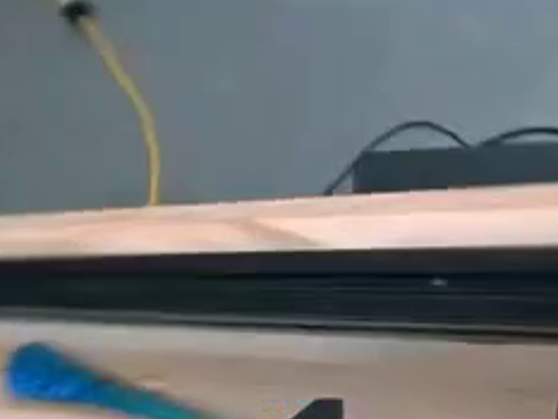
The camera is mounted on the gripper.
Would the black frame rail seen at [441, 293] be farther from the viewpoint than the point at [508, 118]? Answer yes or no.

No

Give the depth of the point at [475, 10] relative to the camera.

130.7 centimetres

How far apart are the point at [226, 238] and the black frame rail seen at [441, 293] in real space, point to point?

7.8 centimetres

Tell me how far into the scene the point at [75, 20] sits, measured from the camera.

204.7 centimetres

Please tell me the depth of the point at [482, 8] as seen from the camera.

130.2 centimetres

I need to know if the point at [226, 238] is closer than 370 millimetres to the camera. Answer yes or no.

Yes

